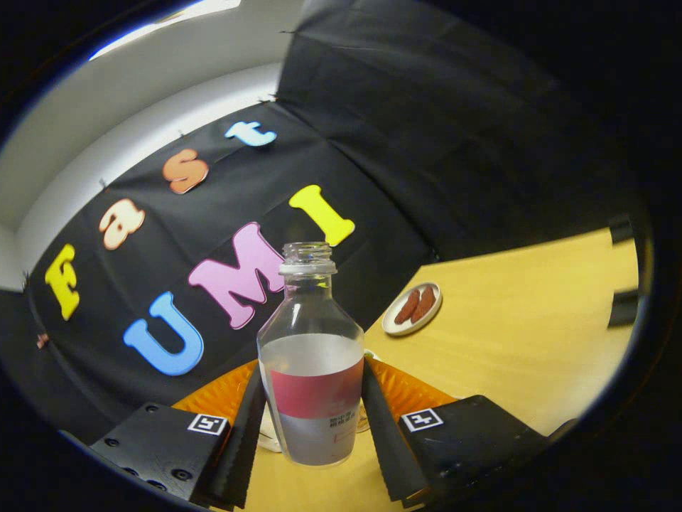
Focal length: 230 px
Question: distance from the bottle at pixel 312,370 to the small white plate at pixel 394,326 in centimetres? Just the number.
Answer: 59.0

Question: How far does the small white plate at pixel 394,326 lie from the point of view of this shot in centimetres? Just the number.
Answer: 63.7

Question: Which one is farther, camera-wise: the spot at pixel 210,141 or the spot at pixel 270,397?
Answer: spot at pixel 210,141

